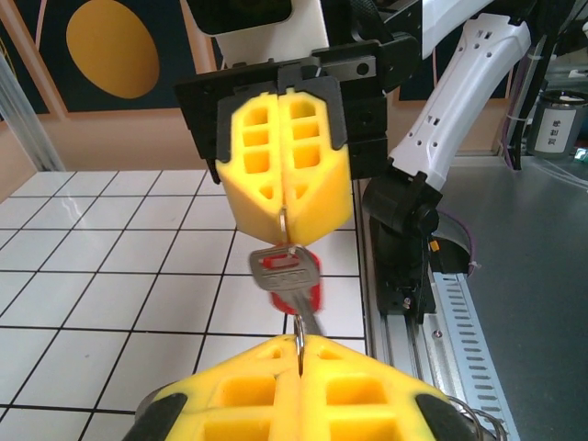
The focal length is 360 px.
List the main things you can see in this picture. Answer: Yellow grippers, a silver key, a red object, white tiles, a robot arm, a metal rail
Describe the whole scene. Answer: Two yellow grippers face each other over a white tiled surface with dark grid lines, with a silver key between them and a red object behind it. A white and black robot arm reaches in from the upper right, beside a metal rail and a grey surface. In the background is a wall with dark panels, one of which has a yellow oval on it.
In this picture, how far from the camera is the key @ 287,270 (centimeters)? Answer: I'd say 12.9 centimetres.
